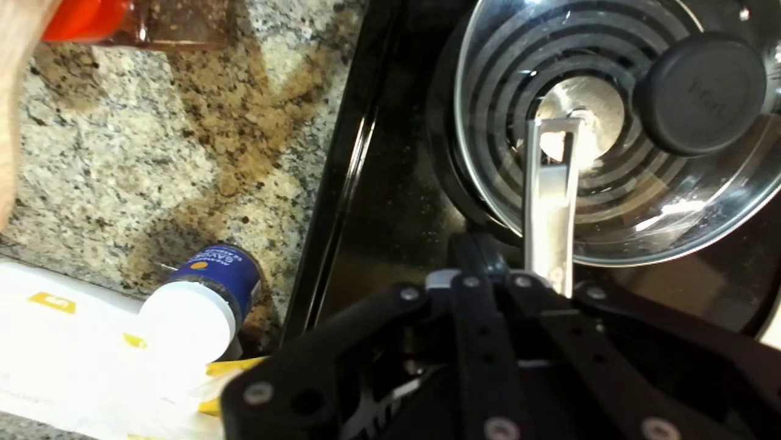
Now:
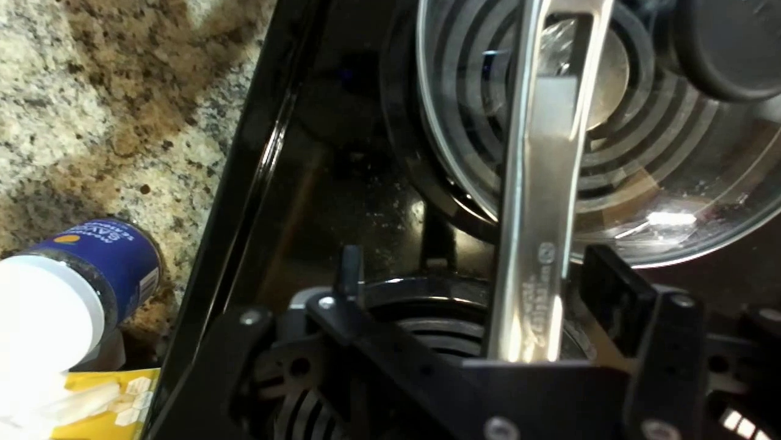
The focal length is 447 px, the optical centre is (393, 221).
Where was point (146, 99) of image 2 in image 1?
[241, 151]
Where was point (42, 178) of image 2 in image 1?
[168, 217]
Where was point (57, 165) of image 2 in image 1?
[179, 207]
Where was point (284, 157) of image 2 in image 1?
[357, 193]
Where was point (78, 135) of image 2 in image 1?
[193, 183]
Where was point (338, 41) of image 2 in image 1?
[393, 107]
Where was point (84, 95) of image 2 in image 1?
[195, 153]
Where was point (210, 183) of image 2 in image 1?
[294, 211]
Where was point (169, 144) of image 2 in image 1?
[261, 184]
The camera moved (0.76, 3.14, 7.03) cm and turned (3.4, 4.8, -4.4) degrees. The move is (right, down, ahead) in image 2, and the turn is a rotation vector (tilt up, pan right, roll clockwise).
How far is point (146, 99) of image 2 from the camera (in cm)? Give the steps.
Match in image 1: (241, 151)
Lens distortion: small
With the camera's turn undone = (241, 151) rotated by (-3.4, -4.8, 4.4) degrees = (204, 163)
Parallax in y = 163 − 99 = 64 px
Pixels from centre = 163 − 221 = -58 px
Depth = (focal length × move down − pixels from centre × move ahead) ÷ parallax = (447 × 3.14 − (-58) × 7.03) ÷ 64 = (1403.58 − (-407.74)) ÷ 64 = 1811.32 ÷ 64 = 28.3 cm
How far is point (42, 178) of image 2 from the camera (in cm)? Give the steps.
Match in image 1: (168, 217)
Lens distortion: small
With the camera's turn undone = (168, 217) rotated by (-3.4, -4.8, 4.4) degrees = (119, 224)
Parallax in x = 119 − 42 = 77 px
Pixels from centre = 119 − 393 = -274 px
Depth = (focal length × move right − pixels from centre × move ahead) ÷ parallax = (447 × 0.76 − (-274) × 7.03) ÷ 77 = (339.72 − (-1926.22)) ÷ 77 = 2265.94 ÷ 77 = 29.4 cm
